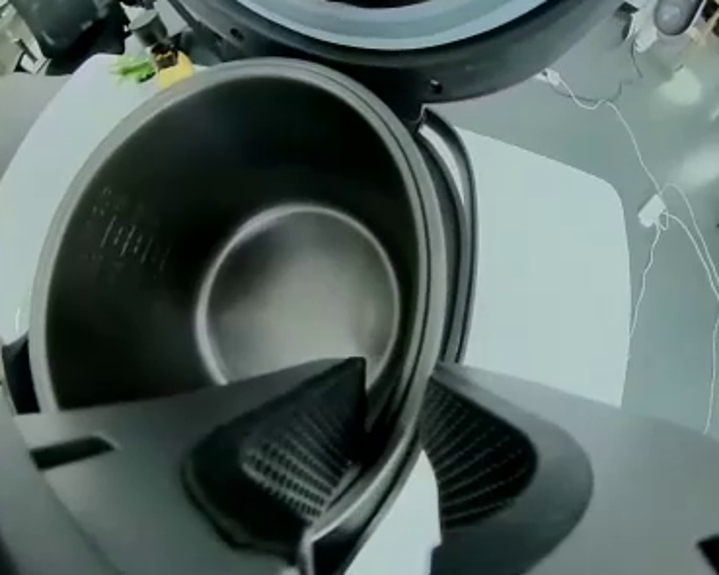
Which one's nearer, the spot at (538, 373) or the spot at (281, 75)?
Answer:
the spot at (281, 75)
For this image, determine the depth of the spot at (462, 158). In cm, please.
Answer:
18.0 cm
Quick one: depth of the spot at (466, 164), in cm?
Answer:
18.0 cm
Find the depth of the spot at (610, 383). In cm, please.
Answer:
30.3 cm
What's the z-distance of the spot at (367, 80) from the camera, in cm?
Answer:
14.2 cm
